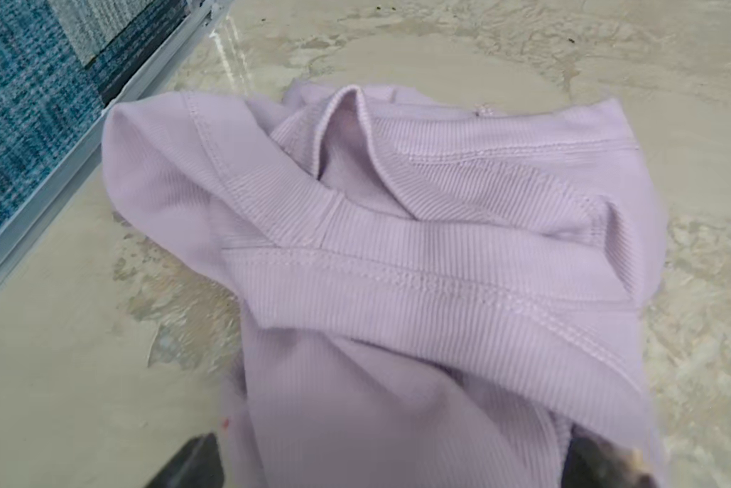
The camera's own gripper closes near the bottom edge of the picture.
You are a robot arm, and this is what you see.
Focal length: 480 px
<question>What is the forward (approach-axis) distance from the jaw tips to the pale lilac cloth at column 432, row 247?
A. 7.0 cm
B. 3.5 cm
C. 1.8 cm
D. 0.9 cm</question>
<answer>A</answer>
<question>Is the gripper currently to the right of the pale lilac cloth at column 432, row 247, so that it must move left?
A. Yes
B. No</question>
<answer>B</answer>
